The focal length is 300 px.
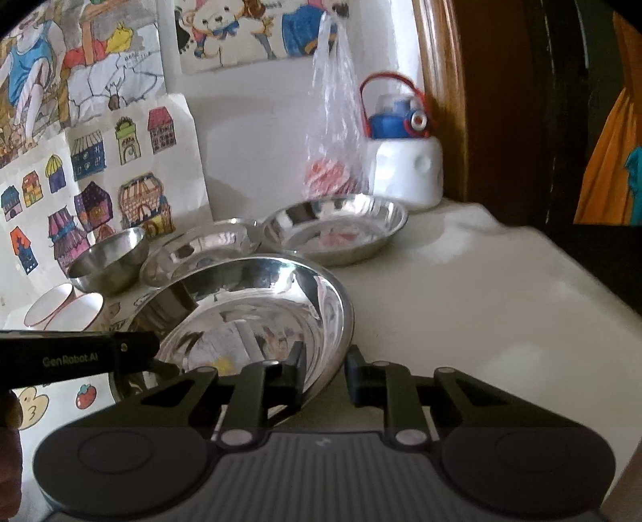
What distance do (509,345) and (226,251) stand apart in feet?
1.036

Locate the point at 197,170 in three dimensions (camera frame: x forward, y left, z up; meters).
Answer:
(0.375, 0.179, 0.153)

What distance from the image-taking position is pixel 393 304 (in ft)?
0.764

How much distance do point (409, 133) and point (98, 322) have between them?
15.54 inches

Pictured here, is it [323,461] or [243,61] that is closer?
[323,461]

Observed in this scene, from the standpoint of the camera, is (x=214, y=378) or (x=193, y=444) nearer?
(x=193, y=444)

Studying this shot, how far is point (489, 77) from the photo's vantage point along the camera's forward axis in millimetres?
316

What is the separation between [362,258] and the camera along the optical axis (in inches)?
11.25

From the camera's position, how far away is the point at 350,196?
371mm

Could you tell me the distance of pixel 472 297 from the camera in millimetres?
224

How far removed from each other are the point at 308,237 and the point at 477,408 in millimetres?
289

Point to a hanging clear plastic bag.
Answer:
[337, 132]

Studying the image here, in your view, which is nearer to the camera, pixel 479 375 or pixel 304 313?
pixel 479 375

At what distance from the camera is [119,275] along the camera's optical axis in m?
0.284

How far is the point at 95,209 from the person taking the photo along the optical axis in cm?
32.9

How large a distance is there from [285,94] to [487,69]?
0.308 meters

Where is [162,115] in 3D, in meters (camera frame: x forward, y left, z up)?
(0.314, 0.219, 0.221)

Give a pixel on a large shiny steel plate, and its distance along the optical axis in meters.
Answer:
[256,305], 0.214 meters

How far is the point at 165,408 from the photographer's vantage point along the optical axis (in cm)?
6.2
